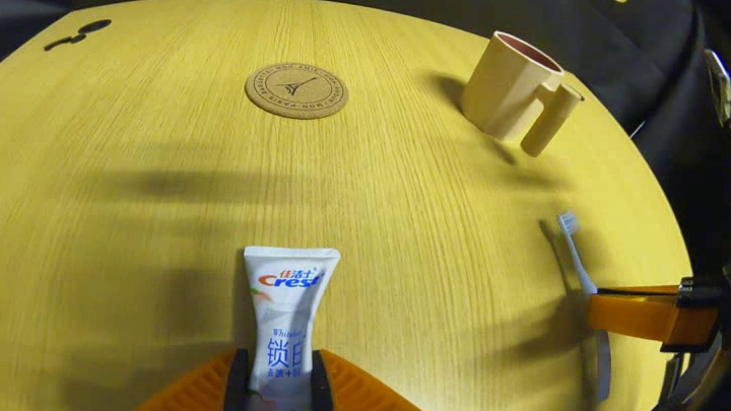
Report the depth value at the round cork coaster located at (296, 89).
A. 71.8 cm
B. 114.5 cm
C. 45.0 cm
D. 28.2 cm
Answer:
D. 28.2 cm
How far are the beige cup located at (513, 85) and the white toothpaste tube located at (288, 298) from each other?
A. 28.6 cm
B. 45.3 cm
Answer:
A. 28.6 cm
I'm wondering how far the round cork coaster located at (296, 89) is from the wooden table located at (61, 228).
A. 23.9 cm
B. 34.8 cm
C. 16.4 cm
Answer:
A. 23.9 cm
Which has the larger depth value, the beige cup located at (513, 85) or the white toothpaste tube located at (288, 298)?
A. the white toothpaste tube
B. the beige cup
Answer:
B. the beige cup
How far away from the viewer does point (152, 318) sit?
A. 7.1 cm
B. 13.2 cm
Answer:
B. 13.2 cm
